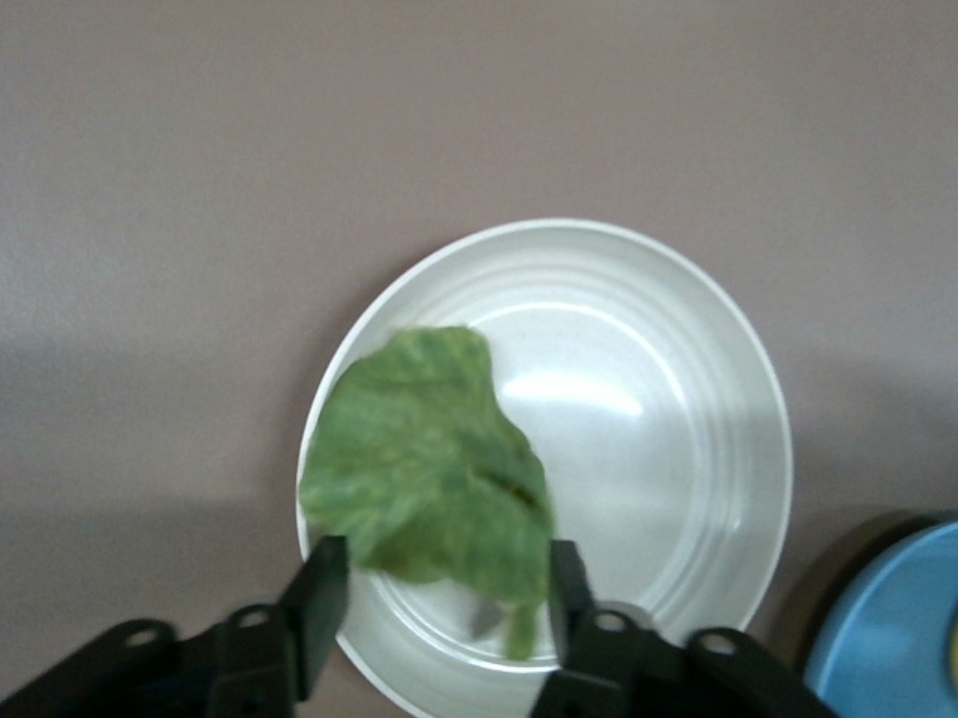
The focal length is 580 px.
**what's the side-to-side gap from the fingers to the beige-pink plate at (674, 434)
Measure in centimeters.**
right 9.1

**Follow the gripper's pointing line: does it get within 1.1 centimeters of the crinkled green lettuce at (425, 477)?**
no

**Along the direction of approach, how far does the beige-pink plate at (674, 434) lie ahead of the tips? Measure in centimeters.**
8.4

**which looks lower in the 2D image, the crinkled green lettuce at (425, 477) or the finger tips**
the finger tips

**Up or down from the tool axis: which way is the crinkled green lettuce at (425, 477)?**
up

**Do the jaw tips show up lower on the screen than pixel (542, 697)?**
no

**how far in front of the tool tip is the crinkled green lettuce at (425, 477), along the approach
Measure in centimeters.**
3.0

